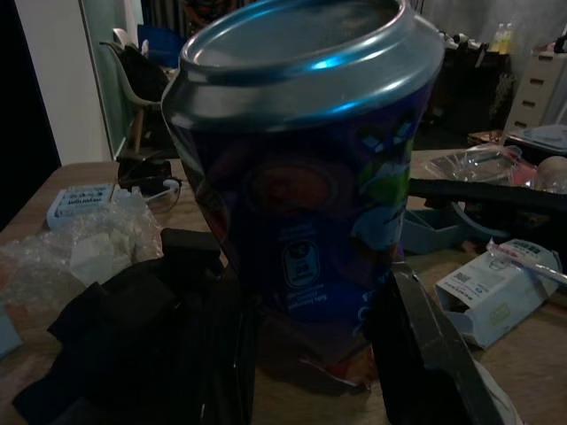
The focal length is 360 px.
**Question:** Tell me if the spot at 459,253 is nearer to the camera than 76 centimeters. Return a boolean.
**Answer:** true

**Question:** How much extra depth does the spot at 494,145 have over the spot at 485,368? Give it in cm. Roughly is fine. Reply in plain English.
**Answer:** The spot at 494,145 is farther by 31 centimeters.

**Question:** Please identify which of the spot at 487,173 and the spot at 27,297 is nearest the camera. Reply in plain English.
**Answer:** Going with the spot at 27,297.

